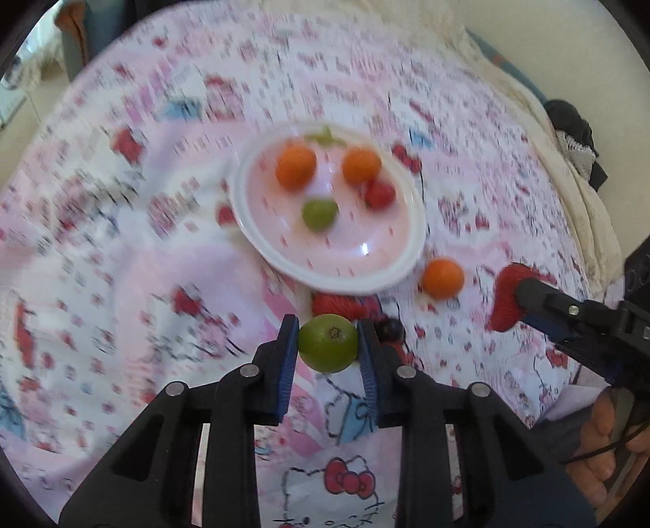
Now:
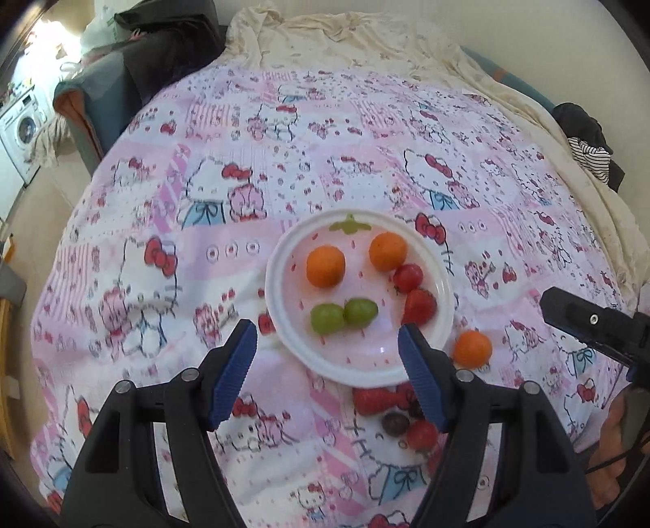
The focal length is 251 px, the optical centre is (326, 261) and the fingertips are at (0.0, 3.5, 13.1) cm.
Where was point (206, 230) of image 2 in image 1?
[180, 125]
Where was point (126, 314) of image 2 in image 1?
[81, 204]
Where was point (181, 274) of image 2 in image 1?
[146, 163]
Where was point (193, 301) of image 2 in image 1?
[153, 190]
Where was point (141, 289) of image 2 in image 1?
[100, 175]
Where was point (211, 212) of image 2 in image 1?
[188, 109]
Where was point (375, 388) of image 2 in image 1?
[338, 295]
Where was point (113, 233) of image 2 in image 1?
[86, 126]
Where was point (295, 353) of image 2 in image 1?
[255, 246]
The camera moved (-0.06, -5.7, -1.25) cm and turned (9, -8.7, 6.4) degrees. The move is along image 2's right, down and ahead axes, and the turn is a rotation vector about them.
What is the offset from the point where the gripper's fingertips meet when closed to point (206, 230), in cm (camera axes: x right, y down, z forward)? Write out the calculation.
Same point in image 1: (180, 125)
Lens distortion: too large to triangulate
Depth by eye ≈ 24.8 cm
Right of the camera ≈ -12.9 cm
Down from the camera ≈ -3.3 cm
From the fingertips = (right, down, depth) − fingertips = (-12.9, -3.3, 24.8) − (0.0, 3.5, 13.1) = (-12.9, -6.8, 11.7) cm
Between the fingers? no
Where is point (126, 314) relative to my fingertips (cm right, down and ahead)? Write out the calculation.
Same point in image 1: (81, 204)
Lens distortion: too large to triangulate
Depth by eye ≈ 18.8 cm
Right of the camera ≈ -20.1 cm
Down from the camera ≈ 5.4 cm
From the fingertips = (right, down, depth) − fingertips = (-20.1, 5.4, 18.8) − (0.0, 3.5, 13.1) = (-20.1, 1.9, 5.7) cm
Between the fingers? no
